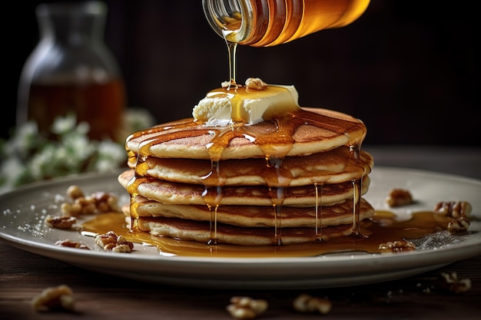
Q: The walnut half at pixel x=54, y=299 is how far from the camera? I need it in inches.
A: 18.6 in.
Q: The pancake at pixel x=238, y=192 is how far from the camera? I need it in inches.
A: 21.5 in.
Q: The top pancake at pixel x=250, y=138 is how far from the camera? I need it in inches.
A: 21.4 in.
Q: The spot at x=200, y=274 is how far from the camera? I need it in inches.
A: 18.8 in.
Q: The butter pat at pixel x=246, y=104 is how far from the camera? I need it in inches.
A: 22.4 in.
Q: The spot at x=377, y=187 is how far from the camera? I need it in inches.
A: 27.5 in.
